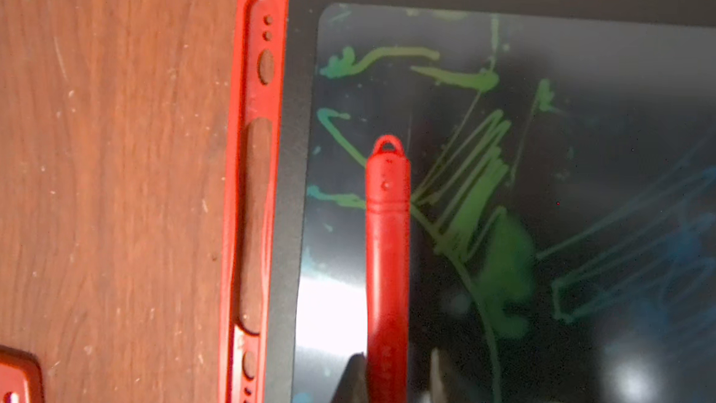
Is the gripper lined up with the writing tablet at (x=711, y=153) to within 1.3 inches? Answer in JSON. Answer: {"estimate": false}
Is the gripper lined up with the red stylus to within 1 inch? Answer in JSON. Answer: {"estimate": false}
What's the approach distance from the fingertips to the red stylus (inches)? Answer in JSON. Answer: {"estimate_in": 0.5}
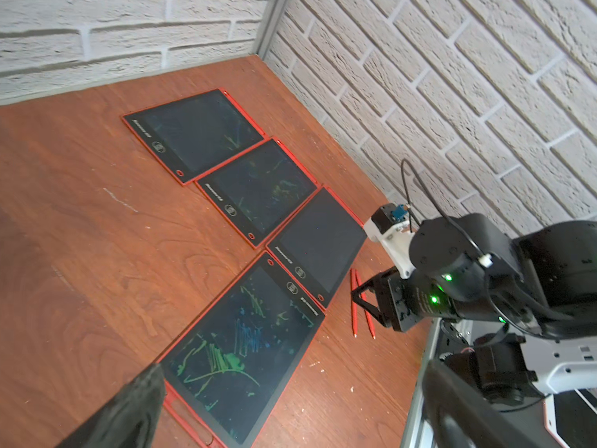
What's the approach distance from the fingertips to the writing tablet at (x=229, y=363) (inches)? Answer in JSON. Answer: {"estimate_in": 6.1}
